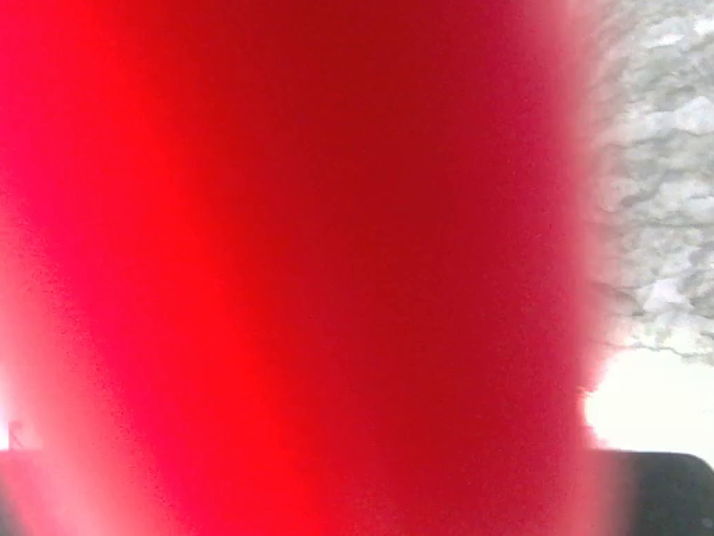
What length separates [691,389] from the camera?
0.576ft

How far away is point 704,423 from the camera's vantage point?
0.173 meters

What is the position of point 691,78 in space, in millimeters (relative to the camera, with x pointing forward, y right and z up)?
(173, 104, 59)

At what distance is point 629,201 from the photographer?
0.186 m

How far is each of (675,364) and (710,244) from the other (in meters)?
0.040

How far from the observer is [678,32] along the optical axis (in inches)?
6.86

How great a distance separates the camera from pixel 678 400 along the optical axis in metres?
0.178

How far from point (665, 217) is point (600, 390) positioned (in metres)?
0.063

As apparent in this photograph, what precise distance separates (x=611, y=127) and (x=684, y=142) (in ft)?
0.077

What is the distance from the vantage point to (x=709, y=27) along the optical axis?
0.168 metres

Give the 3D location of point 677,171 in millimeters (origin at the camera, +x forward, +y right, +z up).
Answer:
(176, 102, 31)

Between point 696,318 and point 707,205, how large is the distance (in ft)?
0.116

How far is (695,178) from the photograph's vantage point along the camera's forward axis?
0.566ft

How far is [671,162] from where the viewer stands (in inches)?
6.97

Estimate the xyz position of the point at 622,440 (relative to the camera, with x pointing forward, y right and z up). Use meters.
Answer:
(0.190, 0.092, -0.060)

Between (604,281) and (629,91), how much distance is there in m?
0.065

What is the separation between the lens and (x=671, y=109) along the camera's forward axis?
0.177m

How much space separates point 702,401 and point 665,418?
0.49 inches
